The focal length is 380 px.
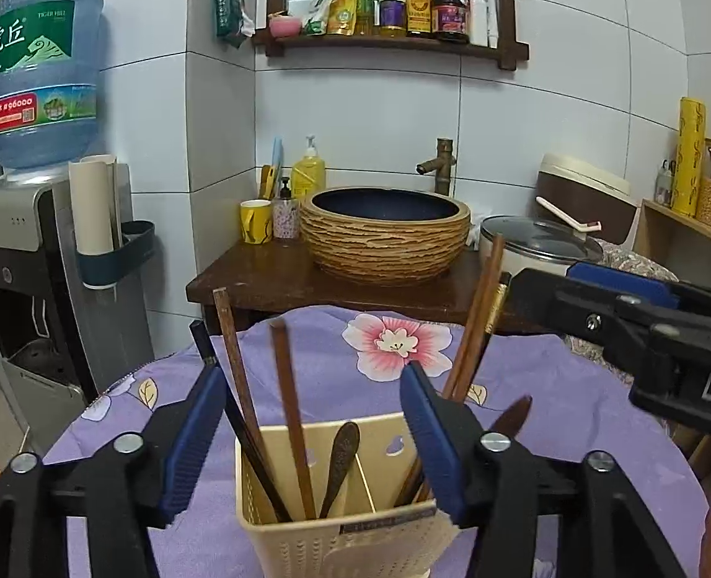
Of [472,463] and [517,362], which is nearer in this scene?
[472,463]

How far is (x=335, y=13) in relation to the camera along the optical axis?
2.615 feet

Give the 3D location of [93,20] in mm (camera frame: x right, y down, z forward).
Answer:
(-504, -533, 473)

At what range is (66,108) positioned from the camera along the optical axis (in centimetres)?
48.8

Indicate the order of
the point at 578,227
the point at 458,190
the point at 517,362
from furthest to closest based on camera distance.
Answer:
the point at 458,190 > the point at 578,227 > the point at 517,362

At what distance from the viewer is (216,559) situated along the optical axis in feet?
0.802

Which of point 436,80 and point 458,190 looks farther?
point 458,190

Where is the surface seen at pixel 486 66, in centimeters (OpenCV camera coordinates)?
(38.9, -61.4, 89.6)

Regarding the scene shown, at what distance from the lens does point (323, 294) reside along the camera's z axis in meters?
0.730

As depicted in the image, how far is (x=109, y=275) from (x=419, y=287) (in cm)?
60.0

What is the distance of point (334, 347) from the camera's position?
530 mm

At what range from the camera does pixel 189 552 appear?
244mm

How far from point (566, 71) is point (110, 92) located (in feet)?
3.995

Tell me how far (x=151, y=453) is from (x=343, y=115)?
3.471 feet

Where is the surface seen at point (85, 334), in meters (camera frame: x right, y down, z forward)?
(-0.530, 0.098, 0.611)

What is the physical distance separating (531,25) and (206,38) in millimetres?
889

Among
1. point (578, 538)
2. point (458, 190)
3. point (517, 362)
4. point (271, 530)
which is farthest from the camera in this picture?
point (458, 190)

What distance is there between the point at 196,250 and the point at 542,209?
859 mm

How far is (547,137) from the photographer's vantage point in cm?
95.9

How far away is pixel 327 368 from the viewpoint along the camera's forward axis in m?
0.491

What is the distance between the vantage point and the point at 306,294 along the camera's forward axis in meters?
0.721

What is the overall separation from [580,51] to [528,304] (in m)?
1.182

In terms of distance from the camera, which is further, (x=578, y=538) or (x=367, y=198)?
(x=367, y=198)
